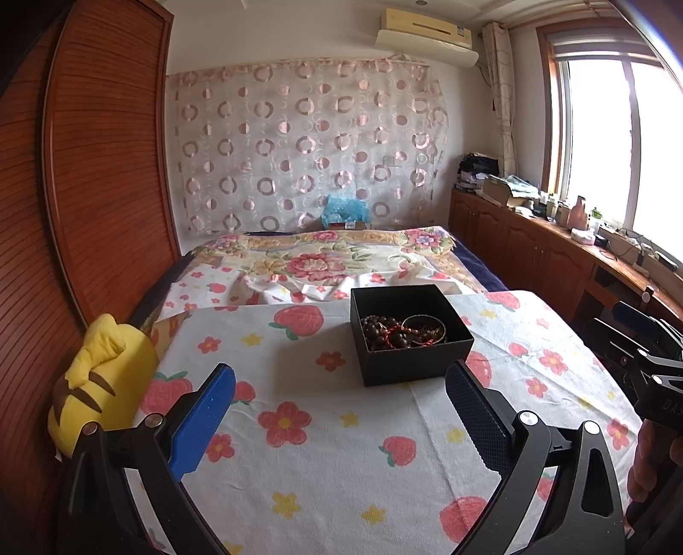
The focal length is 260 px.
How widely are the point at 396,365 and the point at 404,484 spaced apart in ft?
0.412

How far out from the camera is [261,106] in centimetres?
157.4

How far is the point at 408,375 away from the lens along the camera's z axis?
27.9 centimetres

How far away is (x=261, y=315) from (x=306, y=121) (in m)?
1.856

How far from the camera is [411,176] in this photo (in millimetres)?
1979

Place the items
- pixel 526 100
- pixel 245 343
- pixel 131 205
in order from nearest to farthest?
pixel 245 343 < pixel 131 205 < pixel 526 100

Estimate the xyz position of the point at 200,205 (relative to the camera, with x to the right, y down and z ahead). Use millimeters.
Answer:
(-1166, -704, 1879)

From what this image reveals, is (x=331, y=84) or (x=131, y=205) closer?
(x=131, y=205)

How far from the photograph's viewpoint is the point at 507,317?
387 mm

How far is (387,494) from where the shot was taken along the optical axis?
0.174 meters

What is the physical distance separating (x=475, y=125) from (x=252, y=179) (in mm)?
2000

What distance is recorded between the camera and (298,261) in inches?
48.05

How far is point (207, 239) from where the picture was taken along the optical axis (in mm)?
2028

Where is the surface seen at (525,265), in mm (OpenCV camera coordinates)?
(1144, -153, 1342)

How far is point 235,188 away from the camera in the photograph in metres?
1.870

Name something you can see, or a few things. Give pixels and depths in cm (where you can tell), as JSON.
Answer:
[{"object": "open black box", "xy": [409, 337], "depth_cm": 31.1}, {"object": "yellow plush toy", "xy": [97, 384]}, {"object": "circle-patterned curtain", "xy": [307, 149], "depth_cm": 181.0}, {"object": "floral bedspread", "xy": [324, 265], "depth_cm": 118.3}, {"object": "air conditioner", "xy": [427, 30]}, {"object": "strawberry-and-flower cloth", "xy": [324, 461], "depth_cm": 20.4}]

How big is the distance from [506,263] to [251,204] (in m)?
1.961
